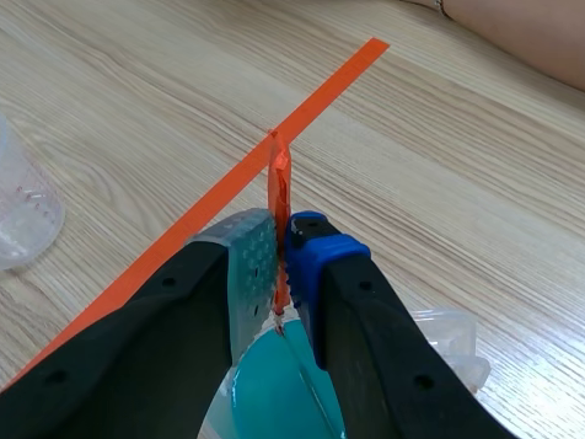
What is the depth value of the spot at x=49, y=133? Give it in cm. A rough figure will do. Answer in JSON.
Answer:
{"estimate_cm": 43}
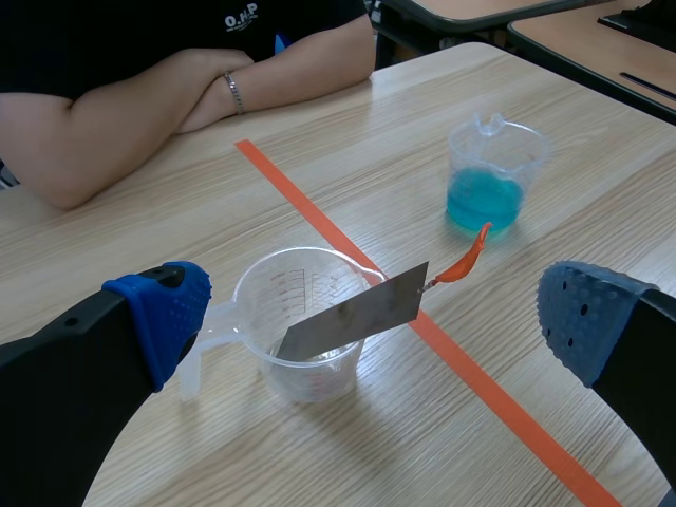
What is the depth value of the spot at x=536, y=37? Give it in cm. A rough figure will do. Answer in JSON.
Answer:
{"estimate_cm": 80}
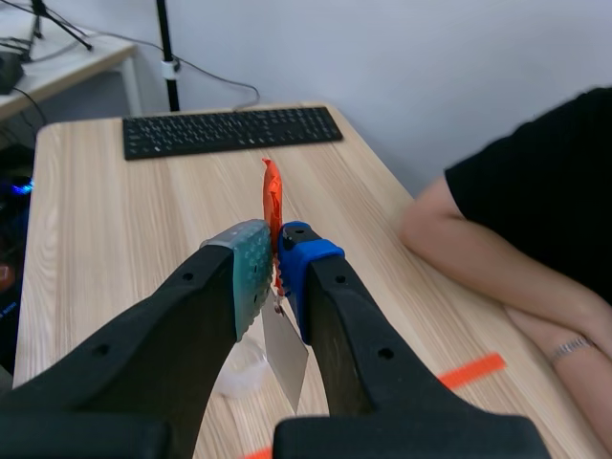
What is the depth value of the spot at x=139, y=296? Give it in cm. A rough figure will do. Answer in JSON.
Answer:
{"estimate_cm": 47}
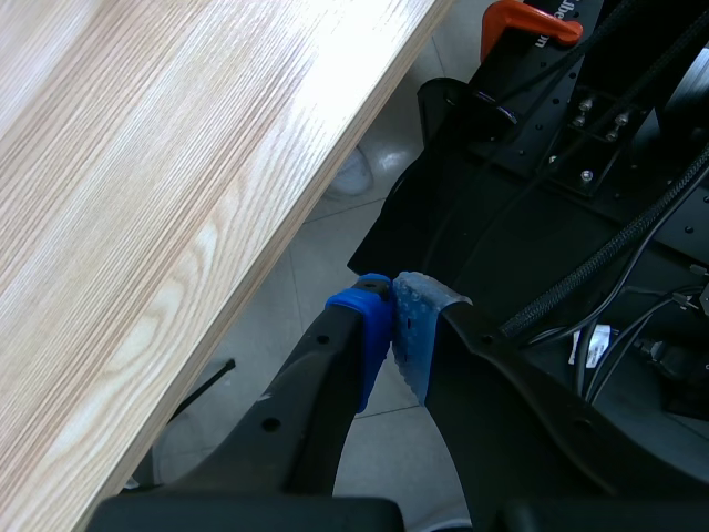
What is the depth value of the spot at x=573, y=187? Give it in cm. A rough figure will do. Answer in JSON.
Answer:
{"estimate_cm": 38}
